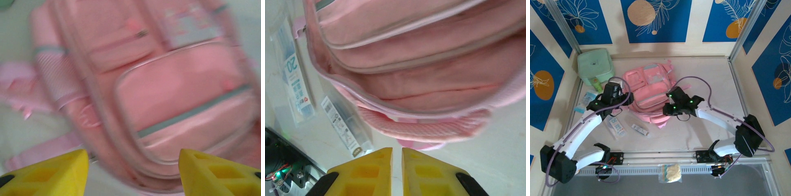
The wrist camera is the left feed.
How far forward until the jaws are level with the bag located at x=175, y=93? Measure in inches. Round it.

6

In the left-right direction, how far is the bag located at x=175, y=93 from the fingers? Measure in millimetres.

65 right

